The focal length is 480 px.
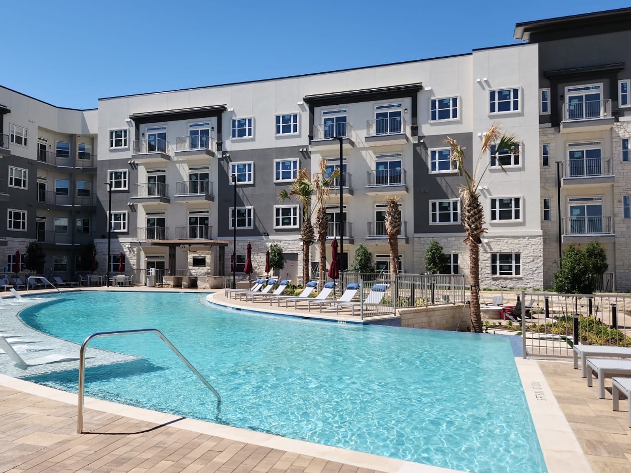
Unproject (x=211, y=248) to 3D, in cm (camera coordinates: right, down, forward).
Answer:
(-742, 85, 3335)

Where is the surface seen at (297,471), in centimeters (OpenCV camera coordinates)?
(-15, 186, 374)

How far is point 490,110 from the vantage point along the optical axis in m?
29.7

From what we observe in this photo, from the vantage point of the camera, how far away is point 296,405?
22.6ft

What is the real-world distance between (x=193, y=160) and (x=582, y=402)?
33.0 meters

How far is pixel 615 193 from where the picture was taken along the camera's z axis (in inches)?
1155

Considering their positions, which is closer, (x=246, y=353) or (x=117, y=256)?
(x=246, y=353)

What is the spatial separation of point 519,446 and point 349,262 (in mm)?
25715

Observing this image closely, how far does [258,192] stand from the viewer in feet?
112

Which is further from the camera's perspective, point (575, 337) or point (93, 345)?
point (93, 345)

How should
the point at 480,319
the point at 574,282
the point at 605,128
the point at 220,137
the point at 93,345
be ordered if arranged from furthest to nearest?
the point at 220,137
the point at 605,128
the point at 574,282
the point at 480,319
the point at 93,345

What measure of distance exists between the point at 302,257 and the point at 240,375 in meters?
24.2

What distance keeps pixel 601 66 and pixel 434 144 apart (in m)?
10.5

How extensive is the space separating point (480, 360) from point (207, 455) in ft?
24.7

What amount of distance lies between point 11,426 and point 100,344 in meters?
7.12

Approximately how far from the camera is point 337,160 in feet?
108

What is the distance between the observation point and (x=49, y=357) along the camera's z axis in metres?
8.13

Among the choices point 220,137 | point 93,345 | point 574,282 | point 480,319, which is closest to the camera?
point 93,345

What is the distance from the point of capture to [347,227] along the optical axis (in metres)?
31.6

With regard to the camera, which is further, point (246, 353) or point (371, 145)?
point (371, 145)

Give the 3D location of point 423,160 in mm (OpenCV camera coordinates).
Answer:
(6793, -4804, 31003)

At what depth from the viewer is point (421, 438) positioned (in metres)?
5.88

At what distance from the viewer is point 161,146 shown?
36178 mm
